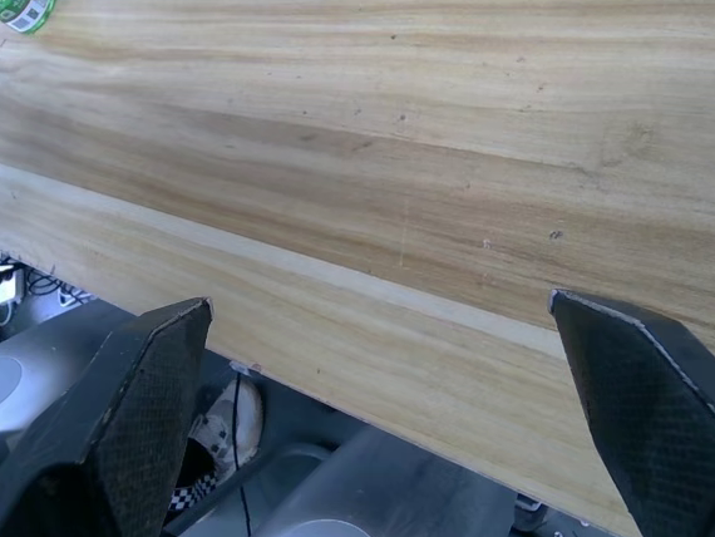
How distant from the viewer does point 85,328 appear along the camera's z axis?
13.84 inches

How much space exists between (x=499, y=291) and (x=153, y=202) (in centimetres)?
19.4

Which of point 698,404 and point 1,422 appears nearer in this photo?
point 698,404

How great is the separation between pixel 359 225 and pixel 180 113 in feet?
0.438

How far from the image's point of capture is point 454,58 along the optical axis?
0.208 meters

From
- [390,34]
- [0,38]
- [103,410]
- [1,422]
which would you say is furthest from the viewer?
[0,38]

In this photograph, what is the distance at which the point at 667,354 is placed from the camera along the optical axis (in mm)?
71

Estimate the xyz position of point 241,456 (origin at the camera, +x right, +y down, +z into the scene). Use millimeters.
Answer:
(-214, 344, 895)

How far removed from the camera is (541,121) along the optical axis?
0.189 meters

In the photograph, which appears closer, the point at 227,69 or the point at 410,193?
the point at 410,193

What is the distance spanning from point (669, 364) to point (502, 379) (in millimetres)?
117

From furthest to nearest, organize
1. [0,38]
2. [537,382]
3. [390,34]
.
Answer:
[0,38] > [390,34] > [537,382]

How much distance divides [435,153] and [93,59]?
25.2 cm

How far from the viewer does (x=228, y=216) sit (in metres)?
0.247

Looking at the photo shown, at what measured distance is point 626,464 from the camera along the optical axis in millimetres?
80

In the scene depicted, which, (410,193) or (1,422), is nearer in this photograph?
(410,193)

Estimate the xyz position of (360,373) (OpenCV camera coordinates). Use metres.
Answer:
(0.001, 0.044, 0.205)

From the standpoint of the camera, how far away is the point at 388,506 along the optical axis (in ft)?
0.717

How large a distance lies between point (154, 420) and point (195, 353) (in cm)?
2.1

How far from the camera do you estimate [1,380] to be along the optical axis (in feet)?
0.974

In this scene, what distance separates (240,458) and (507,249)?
2.742ft

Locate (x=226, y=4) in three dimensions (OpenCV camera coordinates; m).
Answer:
(-0.074, -0.148, 0.268)

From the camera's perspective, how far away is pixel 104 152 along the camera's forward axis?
0.294m
